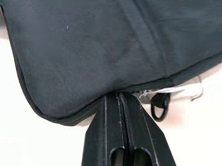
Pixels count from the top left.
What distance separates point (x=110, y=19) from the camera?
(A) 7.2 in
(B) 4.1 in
B

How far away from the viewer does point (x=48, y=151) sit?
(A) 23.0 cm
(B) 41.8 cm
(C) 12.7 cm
C

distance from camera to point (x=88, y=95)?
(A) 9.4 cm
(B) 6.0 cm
A

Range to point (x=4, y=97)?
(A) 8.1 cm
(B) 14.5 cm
B

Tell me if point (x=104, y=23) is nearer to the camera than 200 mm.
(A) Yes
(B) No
A

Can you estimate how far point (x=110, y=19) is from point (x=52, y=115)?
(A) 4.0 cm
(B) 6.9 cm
B

